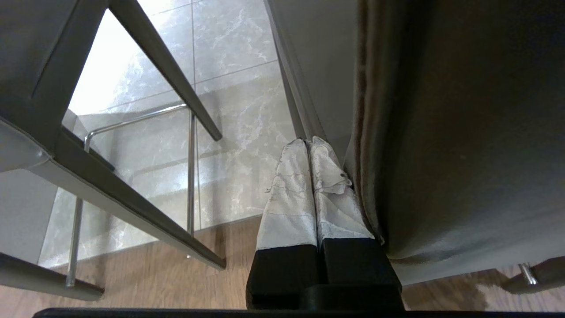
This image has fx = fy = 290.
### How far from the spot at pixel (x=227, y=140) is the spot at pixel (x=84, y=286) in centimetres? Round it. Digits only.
54

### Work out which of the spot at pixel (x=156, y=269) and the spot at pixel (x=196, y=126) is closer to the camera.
spot at pixel (x=156, y=269)

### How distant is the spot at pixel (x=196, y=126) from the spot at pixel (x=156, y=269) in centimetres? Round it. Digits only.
45

